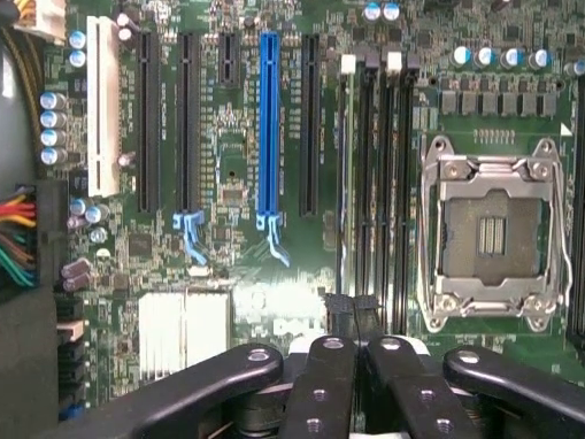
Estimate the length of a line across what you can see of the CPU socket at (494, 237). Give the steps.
Real size ≈ 8.3 cm
Endpoints: (494, 155), (494, 315)
Apparent size = 315 - 155 = 160 px
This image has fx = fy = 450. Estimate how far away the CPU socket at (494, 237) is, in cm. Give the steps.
Distance from the camera = focal length · real size / apparent size = 450 · 8.3 / 160 = 23.3 cm
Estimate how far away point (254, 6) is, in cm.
22.9
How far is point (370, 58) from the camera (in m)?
0.214
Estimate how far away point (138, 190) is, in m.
0.224
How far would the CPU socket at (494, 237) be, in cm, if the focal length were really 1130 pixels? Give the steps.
Distance from the camera = focal length · real size / apparent size = 1130 · 8.3 / 160 = 58.6 cm
